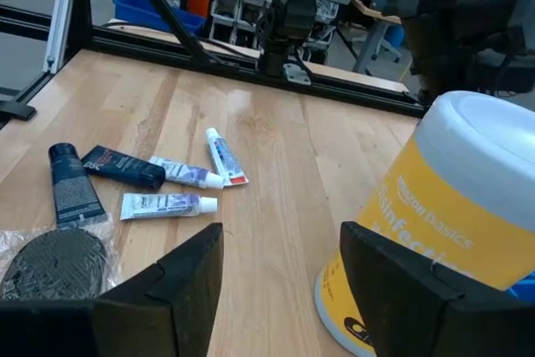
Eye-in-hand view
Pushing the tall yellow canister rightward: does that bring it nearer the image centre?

no

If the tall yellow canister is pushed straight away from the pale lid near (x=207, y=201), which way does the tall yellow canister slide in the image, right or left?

right

